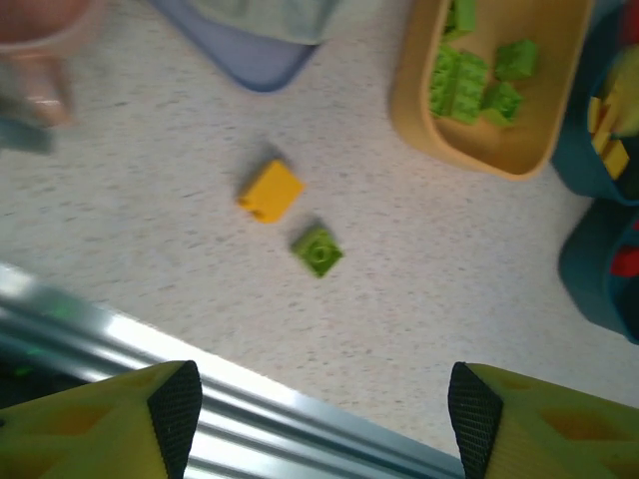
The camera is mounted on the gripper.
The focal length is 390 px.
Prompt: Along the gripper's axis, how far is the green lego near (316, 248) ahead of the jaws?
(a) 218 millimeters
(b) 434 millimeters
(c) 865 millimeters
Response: a

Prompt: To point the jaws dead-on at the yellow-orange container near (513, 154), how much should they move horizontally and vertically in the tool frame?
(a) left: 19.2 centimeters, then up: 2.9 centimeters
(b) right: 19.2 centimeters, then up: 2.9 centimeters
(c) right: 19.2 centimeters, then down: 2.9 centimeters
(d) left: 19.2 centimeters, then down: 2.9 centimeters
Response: c

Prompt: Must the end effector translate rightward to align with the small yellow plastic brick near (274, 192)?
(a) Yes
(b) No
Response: b

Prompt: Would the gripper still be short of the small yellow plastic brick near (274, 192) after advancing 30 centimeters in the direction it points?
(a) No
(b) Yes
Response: a

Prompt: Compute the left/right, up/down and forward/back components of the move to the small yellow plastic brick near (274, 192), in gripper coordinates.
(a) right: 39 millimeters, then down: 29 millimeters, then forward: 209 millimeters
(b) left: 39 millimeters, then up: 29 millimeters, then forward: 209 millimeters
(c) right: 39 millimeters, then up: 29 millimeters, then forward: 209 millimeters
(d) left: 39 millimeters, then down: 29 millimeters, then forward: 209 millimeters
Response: d

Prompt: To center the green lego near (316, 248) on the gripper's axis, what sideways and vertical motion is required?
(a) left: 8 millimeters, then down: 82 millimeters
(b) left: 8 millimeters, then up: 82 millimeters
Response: a

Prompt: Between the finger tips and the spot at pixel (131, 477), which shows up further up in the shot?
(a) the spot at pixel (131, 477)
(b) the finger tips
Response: b

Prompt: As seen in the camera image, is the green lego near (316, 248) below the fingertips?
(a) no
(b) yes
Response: a

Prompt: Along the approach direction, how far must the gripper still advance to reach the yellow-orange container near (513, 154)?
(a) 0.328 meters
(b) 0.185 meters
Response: a

